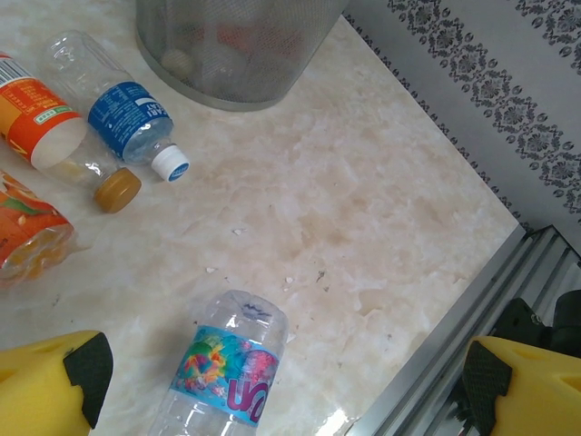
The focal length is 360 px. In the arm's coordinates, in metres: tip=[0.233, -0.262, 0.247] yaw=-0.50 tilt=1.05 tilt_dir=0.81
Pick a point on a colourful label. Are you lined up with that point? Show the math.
Colourful label: at (227, 370)
Spot straight below the gripper: (174, 400)
Error right in the image ≈ 0.030 m
Error up in the image ≈ 0.019 m
Image right, in the arm's axes = (cos(yaw), sin(yaw)) = (cos(-0.50), sin(-0.50)) = (0.878, -0.479)
Image up, in the arm's axes = (-sin(yaw), cos(yaw)) = (0.479, 0.878)
Move = error right × image right + error up × image up = 0.030 × (0.878, -0.479) + 0.019 × (0.479, 0.878) = (0.035, 0.002) m
Goal = tip + move = (0.233, -0.262) + (0.035, 0.002) = (0.268, -0.260) m
Length of the move = √(0.035² + 0.002²) = 0.035 m
Lined up (within 0.02 m)? 0.035 ≥ 0.02, so no
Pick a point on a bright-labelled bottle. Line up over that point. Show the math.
Bright-labelled bottle: at (216, 395)
Spot straight below the gripper: (174, 400)
Error right in the image ≈ 0.024 m
Error up in the image ≈ 0.003 m
Image right, in the arm's axes = (cos(yaw), sin(yaw)) = (cos(-0.50), sin(-0.50)) = (0.878, -0.479)
Image up, in the arm's axes = (-sin(yaw), cos(yaw)) = (0.479, 0.878)
Move = error right × image right + error up × image up = 0.024 × (0.878, -0.479) + 0.003 × (0.479, 0.878) = (0.023, -0.009) m
Goal = tip + move = (0.233, -0.262) + (0.023, -0.009) = (0.256, -0.271) m
Length of the move = √(0.023² + (-0.009)²) = 0.025 m
Lined up already (within 0.02 m)? 0.025 ≥ 0.02, so no
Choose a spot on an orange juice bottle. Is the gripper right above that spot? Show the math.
Orange juice bottle: at (37, 235)
Spot straight below the gripper: (174, 400)
Error right in the image ≈ -0.108 m
Error up in the image ≈ 0.095 m
Image right, in the arm's axes = (cos(yaw), sin(yaw)) = (cos(-0.50), sin(-0.50)) = (0.878, -0.479)
Image up, in the arm's axes = (-sin(yaw), cos(yaw)) = (0.479, 0.878)
Move = error right × image right + error up × image up = -0.108 × (0.878, -0.479) + 0.095 × (0.479, 0.878) = (-0.049, 0.135) m
Goal = tip + move = (0.233, -0.262) + (-0.049, 0.135) = (0.184, -0.127) m
Length of the move = √((-0.049)² + 0.135²) = 0.144 m
Lined up (within 0.02 m)? 0.144 ≥ 0.02, so no
